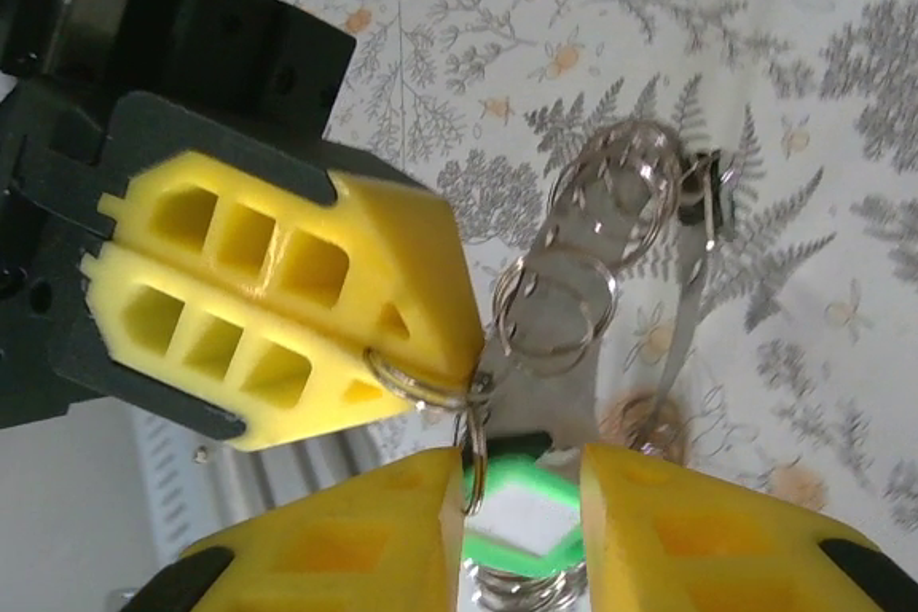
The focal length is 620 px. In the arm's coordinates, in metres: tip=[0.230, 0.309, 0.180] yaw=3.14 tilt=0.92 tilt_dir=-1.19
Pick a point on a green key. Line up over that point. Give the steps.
Green key: pixel (510, 491)
Going straight down, the gripper lands at: (567, 477)
Offset right in the image: about -0.010 m
Offset up in the image: about -0.002 m
Image right, in the arm's axes = (cos(yaw), sin(yaw)) = (cos(3.14), sin(3.14)) = (-1.000, 0.002)
Image up, in the arm's axes = (-sin(yaw), cos(yaw)) = (-0.002, -1.000)
Move = offset right * image right + offset up * image up = -0.010 * (-1.000, 0.002) + (-0.002) * (-0.002, -1.000) = (0.010, 0.002) m
New position = tip + move = (0.230, 0.309) + (0.010, 0.002) = (0.240, 0.311) m
Length of the move = sqrt(0.010^2 + 0.002^2) = 0.010 m
Lined up to begin with (within 0.02 m)? 0.010 < 0.02, so yes
